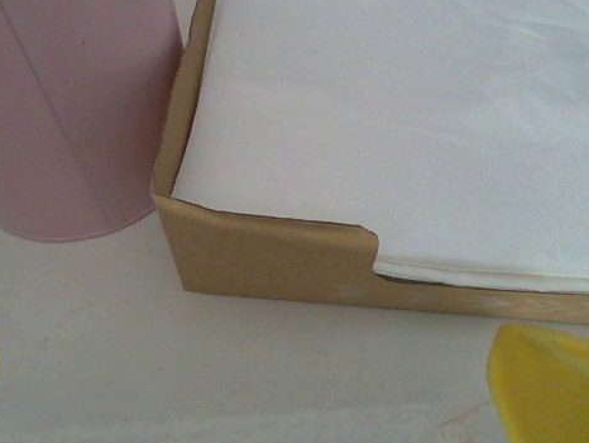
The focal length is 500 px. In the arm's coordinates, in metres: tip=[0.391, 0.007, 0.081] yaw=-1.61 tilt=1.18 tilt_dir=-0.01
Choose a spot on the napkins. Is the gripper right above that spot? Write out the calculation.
Napkins: at (427, 80)
Where the gripper would land: (257, 435)
Offset right in the image ≈ 0.064 m
Offset up in the image ≈ 0.103 m
Image right, in the arm's axes = (cos(yaw), sin(yaw)) = (cos(-1.61), sin(-1.61)) = (-0.039, -0.999)
Image up, in the arm's axes = (-sin(yaw), cos(yaw)) = (0.999, -0.039)
Move = offset right × image right + offset up × image up = 0.064 × (-0.039, -0.999) + 0.103 × (0.999, -0.039) = (0.100, -0.068) m
Target = tip + move = (0.391, 0.007) + (0.100, -0.068) = (0.491, -0.061) m
Length of the move = √(0.100² + (-0.068)²) = 0.121 m
Lined up (within 0.02 m)? 0.121 ≥ 0.02, so no
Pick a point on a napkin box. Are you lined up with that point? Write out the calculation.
Napkin box: at (262, 244)
Where the gripper would land: (257, 435)
Offset right in the image ≈ 0.005 m
Offset up in the image ≈ 0.038 m
Image right, in the arm's axes = (cos(yaw), sin(yaw)) = (cos(-1.61), sin(-1.61)) = (-0.039, -0.999)
Image up, in the arm's axes = (-sin(yaw), cos(yaw)) = (0.999, -0.039)
Move = offset right × image right + offset up × image up = 0.005 × (-0.039, -0.999) + 0.038 × (0.999, -0.039) = (0.038, -0.006) m
Target = tip + move = (0.391, 0.007) + (0.038, -0.006) = (0.429, 0.001) m
Length of the move = √(0.038² + (-0.006)²) = 0.038 m
Lined up (within 0.02 m)? 0.038 ≥ 0.02, so no
